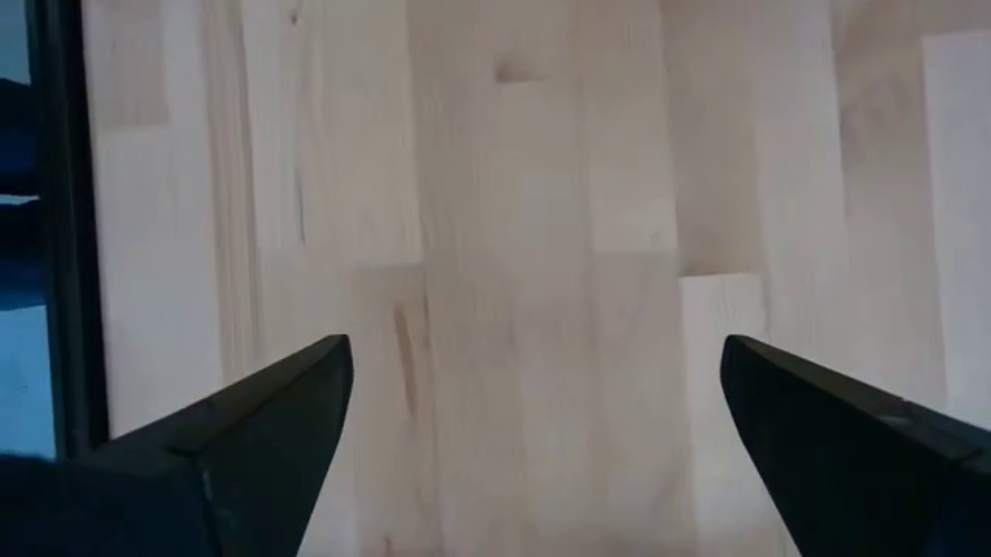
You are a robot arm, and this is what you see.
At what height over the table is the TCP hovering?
~17.1 cm
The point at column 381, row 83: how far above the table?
~0.0 cm
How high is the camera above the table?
~28.0 cm
